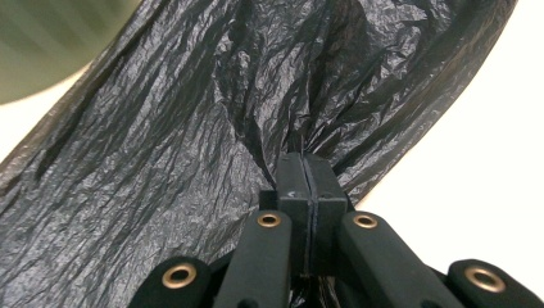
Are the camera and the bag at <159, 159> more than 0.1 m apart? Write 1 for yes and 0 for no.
1

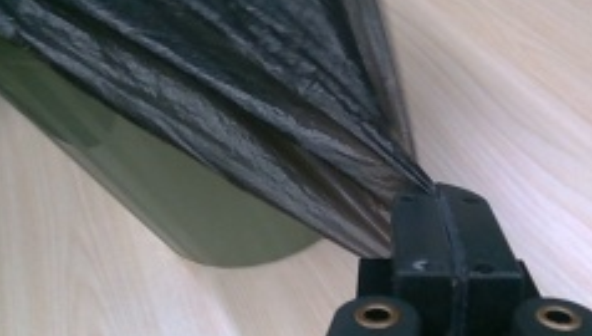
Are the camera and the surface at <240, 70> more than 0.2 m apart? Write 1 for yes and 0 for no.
0

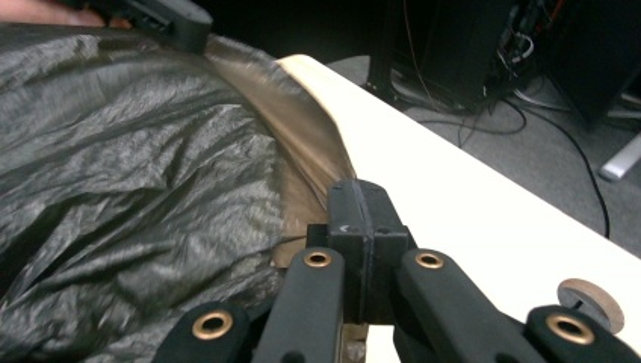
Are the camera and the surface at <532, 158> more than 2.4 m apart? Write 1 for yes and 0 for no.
0

